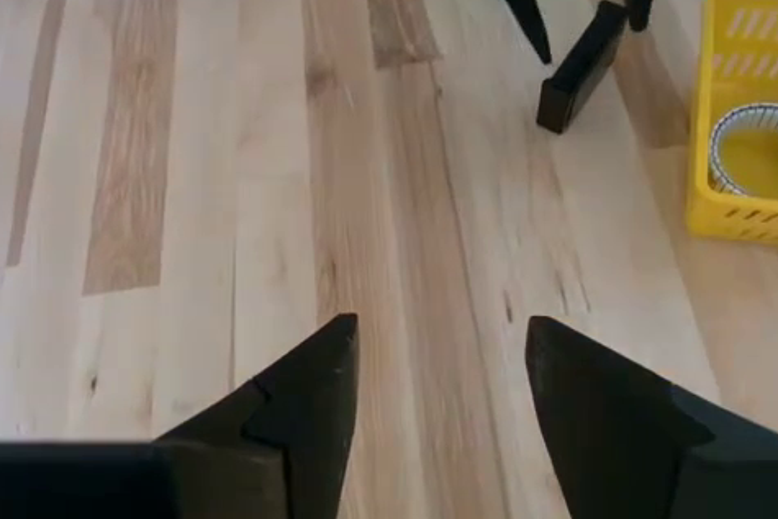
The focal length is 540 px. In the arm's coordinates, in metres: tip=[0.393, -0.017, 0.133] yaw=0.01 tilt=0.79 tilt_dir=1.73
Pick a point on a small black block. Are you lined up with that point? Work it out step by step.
Small black block: at (577, 67)
Where the gripper would land if lowered vertically: (466, 416)
Gap right in the image ≈ 0.063 m
Gap up in the image ≈ 0.157 m
Image right, in the arm's axes = (cos(yaw), sin(yaw)) = (cos(0.01), sin(0.01)) = (1.000, 0.010)
Image up, in the arm's axes = (-sin(yaw), cos(yaw)) = (-0.010, 1.000)
Move = gap right * image right + gap up * image up = 0.063 * (1.000, 0.010) + 0.157 * (-0.010, 1.000) = (0.061, 0.158) m
Target = tip + move = (0.393, -0.017) + (0.061, 0.158) = (0.454, 0.141) m
Distance to move = sqrt(0.061^2 + 0.158^2) = 0.169 m
Lined up (within 0.02 m)? 0.169 >= 0.02, so no
